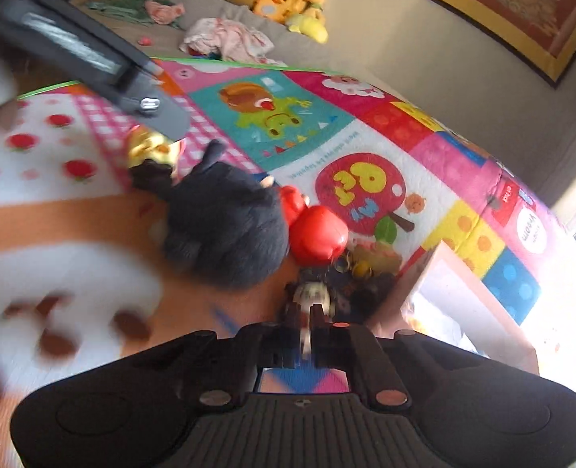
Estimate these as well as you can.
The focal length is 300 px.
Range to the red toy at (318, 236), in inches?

9 in

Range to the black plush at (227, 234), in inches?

6 in

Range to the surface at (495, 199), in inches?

15 in

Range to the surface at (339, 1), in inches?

44 in

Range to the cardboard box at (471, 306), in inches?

12 in

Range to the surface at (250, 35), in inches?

39 in

